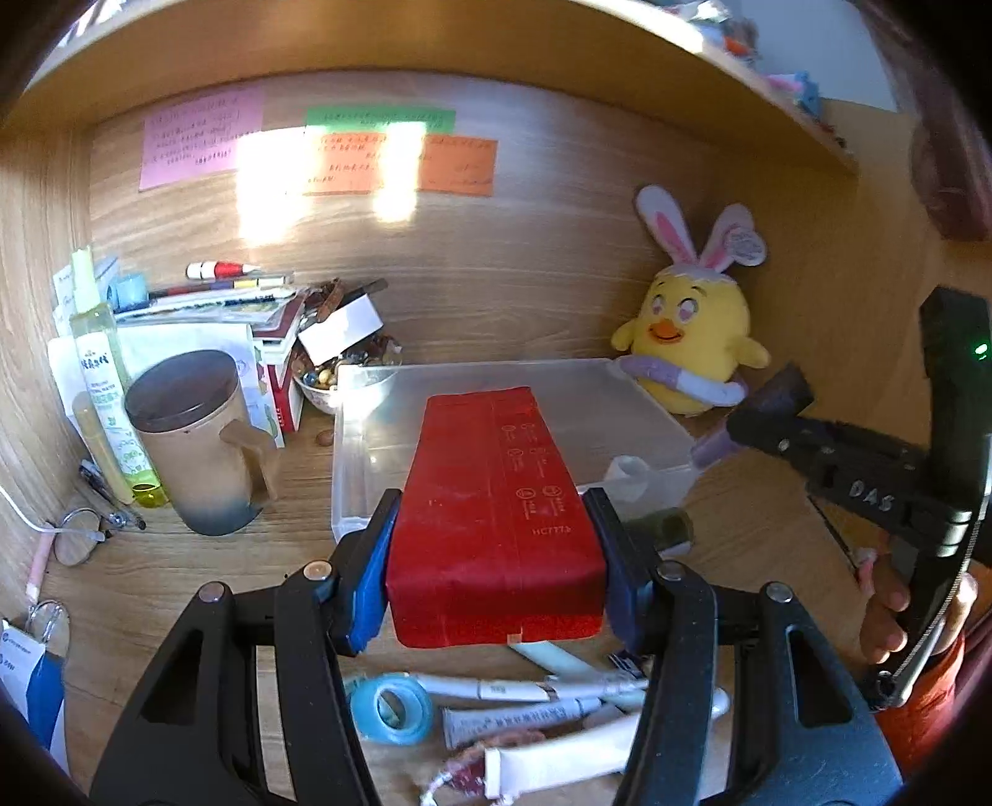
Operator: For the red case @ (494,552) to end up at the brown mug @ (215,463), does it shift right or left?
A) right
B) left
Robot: B) left
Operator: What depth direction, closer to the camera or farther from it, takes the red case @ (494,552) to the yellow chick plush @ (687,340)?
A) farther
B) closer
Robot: A) farther
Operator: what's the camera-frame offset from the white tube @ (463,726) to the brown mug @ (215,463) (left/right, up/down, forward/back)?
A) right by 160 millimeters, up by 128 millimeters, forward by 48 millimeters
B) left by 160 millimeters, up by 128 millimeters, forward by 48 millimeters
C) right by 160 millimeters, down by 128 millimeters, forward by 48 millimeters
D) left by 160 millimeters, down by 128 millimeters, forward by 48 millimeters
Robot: B) left by 160 millimeters, up by 128 millimeters, forward by 48 millimeters
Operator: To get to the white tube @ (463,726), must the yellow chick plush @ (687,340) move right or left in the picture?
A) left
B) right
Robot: A) left
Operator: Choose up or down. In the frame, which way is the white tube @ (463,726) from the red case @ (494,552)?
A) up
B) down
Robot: B) down
